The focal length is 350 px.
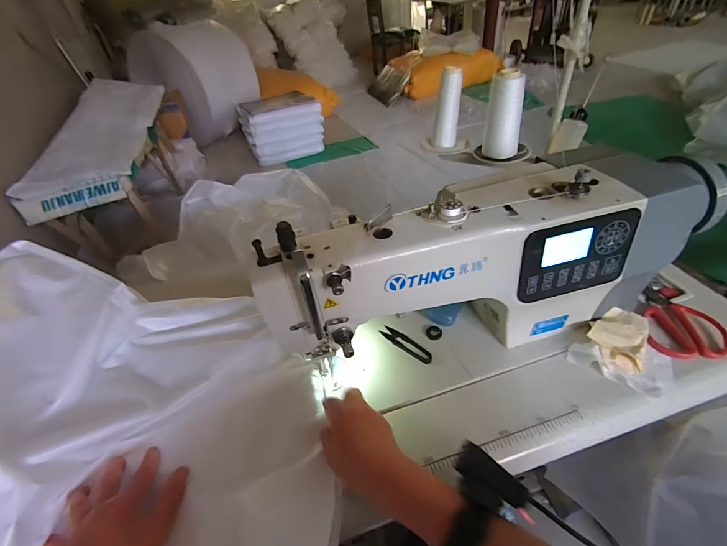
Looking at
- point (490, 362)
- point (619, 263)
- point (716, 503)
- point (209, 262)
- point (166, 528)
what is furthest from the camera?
point (209, 262)

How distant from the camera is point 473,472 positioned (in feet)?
1.169

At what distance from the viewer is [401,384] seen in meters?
0.525

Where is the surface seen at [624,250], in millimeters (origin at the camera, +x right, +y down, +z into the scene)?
(330, -29, 445)

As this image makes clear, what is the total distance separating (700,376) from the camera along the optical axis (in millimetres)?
477

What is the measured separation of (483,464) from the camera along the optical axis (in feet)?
1.166

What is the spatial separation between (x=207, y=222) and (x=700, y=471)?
1636mm

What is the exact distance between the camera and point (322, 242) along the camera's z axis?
0.399 metres

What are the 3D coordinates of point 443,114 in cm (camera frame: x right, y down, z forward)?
(18.8, -37.2, 83.0)

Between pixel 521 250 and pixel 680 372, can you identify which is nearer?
pixel 521 250

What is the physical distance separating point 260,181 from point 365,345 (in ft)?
5.182

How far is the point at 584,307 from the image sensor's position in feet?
1.734

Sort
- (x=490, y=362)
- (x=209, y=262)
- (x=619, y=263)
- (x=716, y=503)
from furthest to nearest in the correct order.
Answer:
(x=209, y=262) > (x=716, y=503) > (x=490, y=362) > (x=619, y=263)

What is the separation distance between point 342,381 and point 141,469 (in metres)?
0.273

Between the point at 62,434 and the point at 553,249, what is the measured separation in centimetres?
64.4

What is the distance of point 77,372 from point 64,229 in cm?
183.2

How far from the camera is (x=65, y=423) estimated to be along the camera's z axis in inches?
17.91

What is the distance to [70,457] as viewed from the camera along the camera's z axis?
1.362 feet

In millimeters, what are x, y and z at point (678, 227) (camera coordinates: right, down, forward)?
(426, -62, 477)

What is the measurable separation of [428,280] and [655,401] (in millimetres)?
350

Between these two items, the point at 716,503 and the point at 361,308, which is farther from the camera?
the point at 716,503

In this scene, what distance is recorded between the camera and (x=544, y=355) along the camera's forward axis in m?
0.527

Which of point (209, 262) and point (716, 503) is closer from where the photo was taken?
point (716, 503)
